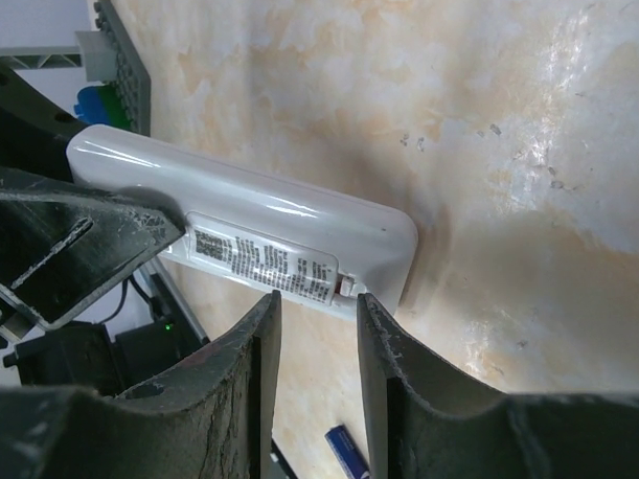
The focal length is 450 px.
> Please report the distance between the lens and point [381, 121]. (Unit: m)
0.156
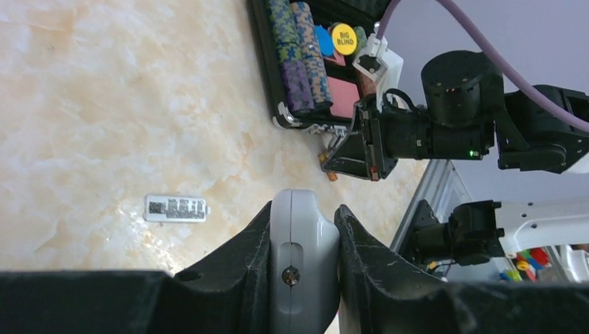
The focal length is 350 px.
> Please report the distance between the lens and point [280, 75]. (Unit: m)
0.448
